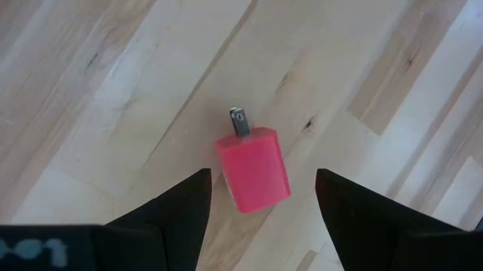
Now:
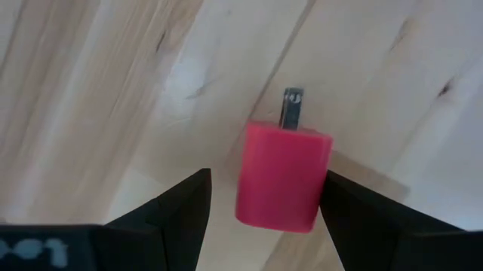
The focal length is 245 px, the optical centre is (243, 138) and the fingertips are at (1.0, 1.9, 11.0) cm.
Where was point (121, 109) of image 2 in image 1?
[46, 114]
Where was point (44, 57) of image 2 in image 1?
out of view
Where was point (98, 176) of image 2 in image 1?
[13, 174]
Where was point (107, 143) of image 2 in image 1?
[27, 143]
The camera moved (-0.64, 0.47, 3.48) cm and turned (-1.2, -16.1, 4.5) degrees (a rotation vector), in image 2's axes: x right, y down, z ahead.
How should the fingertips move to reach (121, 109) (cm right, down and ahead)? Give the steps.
In image 1: (46, 114)
Lens distortion: small
Corrected for the turn = (46, 114) rotated by (1.2, 16.1, -4.5) degrees = (139, 124)
Disparity in x = 139 - 121 = 18 px
Pixels from centre = 139 - 243 = -104 px
Depth = (focal length × move right - pixels from centre × move ahead) / disparity = (245 × (-0.64) - (-104) × 3.48) / 18 = (-156.8 - (-361.92)) / 18 = 205.12 / 18 = 11.4 cm
Right of the camera = (x - centre x) × depth / focal length = (121 - 243) × 11.4 / 245 = -5.7 cm
Down from the camera = (y - centre y) × depth / focal length = (109 - 138) × 11.4 / 245 = -1.3 cm
From the fingertips = (right, down, depth) - fingertips = (-5.7, -1.3, 11.4) - (1.0, 1.9, 11.0) = (-6.7, -3.2, 0.4) cm
Between the fingers? no
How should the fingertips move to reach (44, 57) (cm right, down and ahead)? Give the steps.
In image 1: out of view, so can't triangulate
Depth by eye ≈ 11.9 cm
Right of the camera = (x - centre x) × depth / focal length = (44 - 243) × 11.9 / 245 = -9.7 cm
Down from the camera = (y - centre y) × depth / focal length = (57 - 138) × 11.9 / 245 = -3.9 cm
From the fingertips = (right, down, depth) - fingertips = (-9.7, -3.9, 11.9) - (1.0, 1.9, 11.0) = (-10.7, -5.8, 0.9) cm
Between the fingers? no
